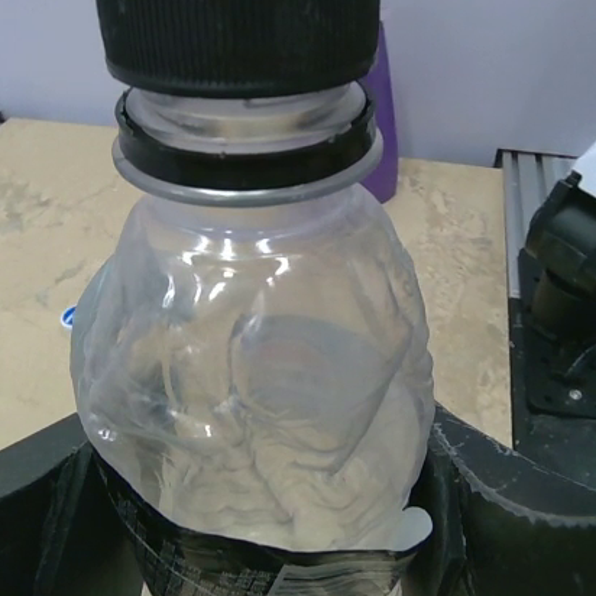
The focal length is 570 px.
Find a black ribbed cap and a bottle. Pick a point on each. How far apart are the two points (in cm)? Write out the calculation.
Black ribbed cap: pixel (235, 18), depth ≈ 5.6 cm
Bottle: pixel (250, 365), depth ≈ 7.1 cm
Offset across the image ≈ 3.7 cm
Depth offset = 7.1 − 5.6 = 1.5 cm
Distance = √(offset across the image² + depth offset²) = √(3.7² + 1.5²) = 4.0 cm
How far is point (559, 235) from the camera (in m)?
0.422
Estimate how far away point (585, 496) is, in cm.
7.4
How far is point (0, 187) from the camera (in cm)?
69.6
